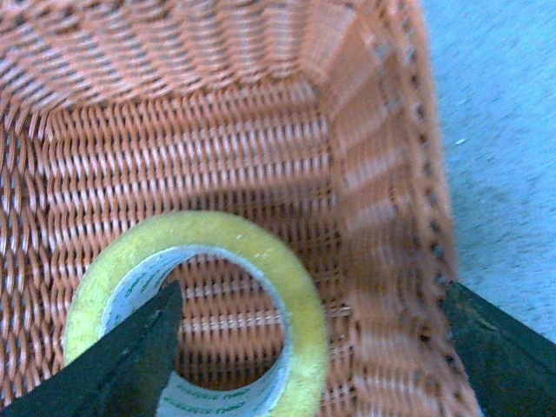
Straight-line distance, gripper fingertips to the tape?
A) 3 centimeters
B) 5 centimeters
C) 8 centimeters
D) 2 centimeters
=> C
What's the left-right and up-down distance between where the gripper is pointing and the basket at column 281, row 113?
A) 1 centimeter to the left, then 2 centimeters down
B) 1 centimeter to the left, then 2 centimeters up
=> B
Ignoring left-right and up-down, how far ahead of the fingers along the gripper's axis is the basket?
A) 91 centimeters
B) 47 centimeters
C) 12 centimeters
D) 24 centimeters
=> C
